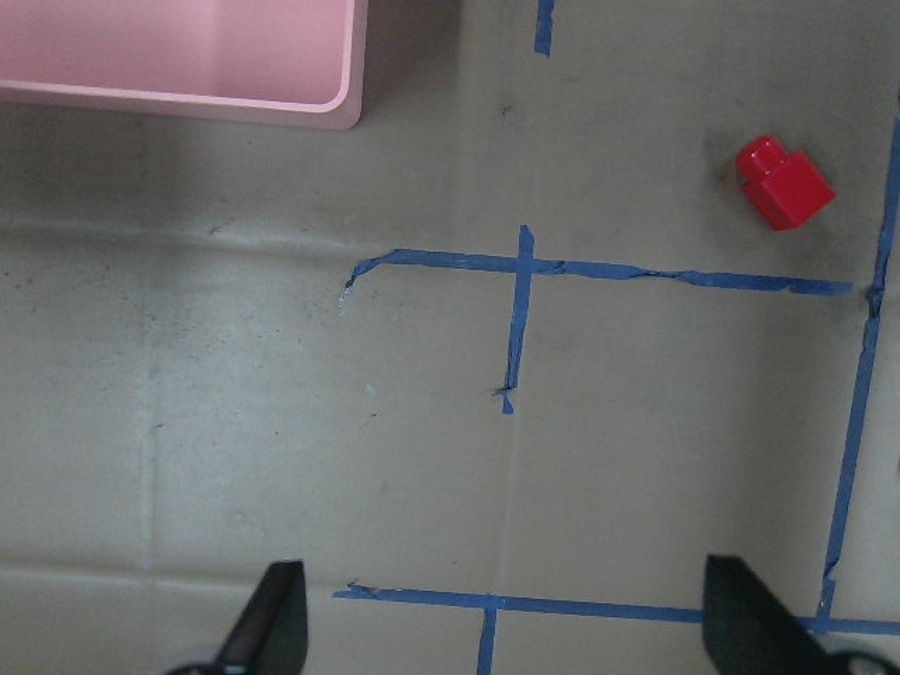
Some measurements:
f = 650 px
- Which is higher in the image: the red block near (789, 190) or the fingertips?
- The red block near (789, 190)
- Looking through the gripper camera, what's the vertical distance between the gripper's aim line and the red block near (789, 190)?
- Up: 120 mm
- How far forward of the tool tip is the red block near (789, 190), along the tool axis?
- Around 255 mm
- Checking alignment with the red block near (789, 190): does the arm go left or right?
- Right
